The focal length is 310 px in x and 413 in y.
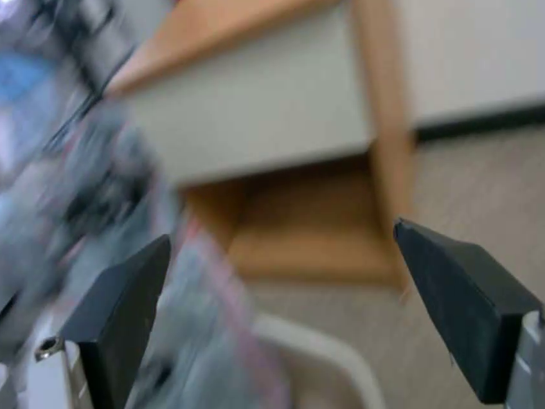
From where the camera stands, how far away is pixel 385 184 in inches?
17.74

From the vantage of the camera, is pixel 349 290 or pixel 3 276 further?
pixel 3 276

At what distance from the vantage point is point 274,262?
0.656 m

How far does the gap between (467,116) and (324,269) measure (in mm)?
415

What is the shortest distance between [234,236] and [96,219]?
523mm

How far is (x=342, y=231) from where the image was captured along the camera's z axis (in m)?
0.629

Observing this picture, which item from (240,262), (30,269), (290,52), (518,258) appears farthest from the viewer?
(30,269)

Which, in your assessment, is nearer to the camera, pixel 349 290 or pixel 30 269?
pixel 349 290

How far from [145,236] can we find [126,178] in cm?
22.1

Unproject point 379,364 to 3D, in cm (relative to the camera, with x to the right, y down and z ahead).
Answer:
(18.3, 20.6, 53.9)

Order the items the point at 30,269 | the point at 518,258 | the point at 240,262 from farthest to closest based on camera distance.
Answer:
the point at 30,269, the point at 240,262, the point at 518,258

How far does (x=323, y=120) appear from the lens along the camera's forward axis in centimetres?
41.6

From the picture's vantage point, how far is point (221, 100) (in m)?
0.439

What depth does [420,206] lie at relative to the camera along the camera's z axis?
68.5cm

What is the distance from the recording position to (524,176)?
2.045 ft

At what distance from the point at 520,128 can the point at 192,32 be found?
0.683m

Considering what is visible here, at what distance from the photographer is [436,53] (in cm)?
64.3

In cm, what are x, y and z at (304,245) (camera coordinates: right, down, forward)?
(6.5, 6.4, 64.8)

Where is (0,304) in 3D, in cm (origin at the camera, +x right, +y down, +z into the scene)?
(-97.1, 26.8, 106.0)

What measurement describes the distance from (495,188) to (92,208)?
3.612 ft

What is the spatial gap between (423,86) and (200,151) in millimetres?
496

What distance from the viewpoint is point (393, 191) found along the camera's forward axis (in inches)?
18.24
